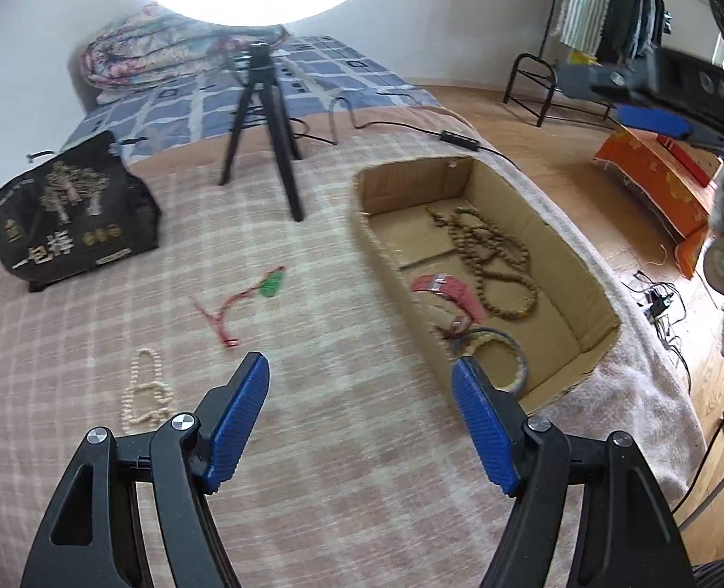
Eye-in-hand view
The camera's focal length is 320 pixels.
depth from camera for the bed seen at (356, 467)
No need to be exact.
=> 21 cm
depth from camera for point (516, 353)
No need to be exact.
=> 26 cm
depth from camera for point (494, 335)
No need to be exact.
=> 26 cm
depth from camera for point (245, 13)
No need to be exact.
=> 18 cm
depth from camera for point (565, 100)
No need to be exact.
=> 174 cm
depth from camera for point (140, 86)
No need to be exact.
=> 68 cm
